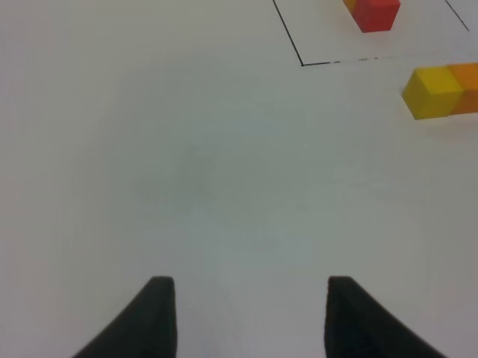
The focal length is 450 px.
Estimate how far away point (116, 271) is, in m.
0.359
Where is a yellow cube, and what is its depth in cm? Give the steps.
Position in the image: (432, 93)
Edges: (402, 94), (463, 90)
Size in the image = sqrt((463 - 402)**2 + (94 - 90)**2) = 61 px
Actual size ~ 6.4 cm
Depth = focal length * actual size / size in the image = 450 * 6.4 / 61 = 47.2 cm
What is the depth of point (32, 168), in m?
0.416
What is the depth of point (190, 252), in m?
0.374
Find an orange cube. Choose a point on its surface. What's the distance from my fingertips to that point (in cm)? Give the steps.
Where the fingertips would meet: at (255, 292), depth ~ 12.4 cm
Orange cube: at (465, 72), depth ~ 49.2 cm
Ahead = object depth - fingertip depth = 49.2 - 12.4 = 36.8 cm
Right of the fingertips ~ 23.6 cm
Down from the fingertips ~ -14.8 cm
Total distance = sqrt(ahead**2 + right**2 + down**2) = sqrt(36.8**2 + 23.6**2 + (-14.8)**2) = 46.2 cm
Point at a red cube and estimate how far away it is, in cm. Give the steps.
Position in the image: (374, 15)
Edges: (353, 16), (395, 16)
Size in the image = 395 - 353 = 42 px
Actual size ~ 5.4 cm
Depth = focal length * actual size / size in the image = 450 * 5.4 / 42 = 57.9 cm
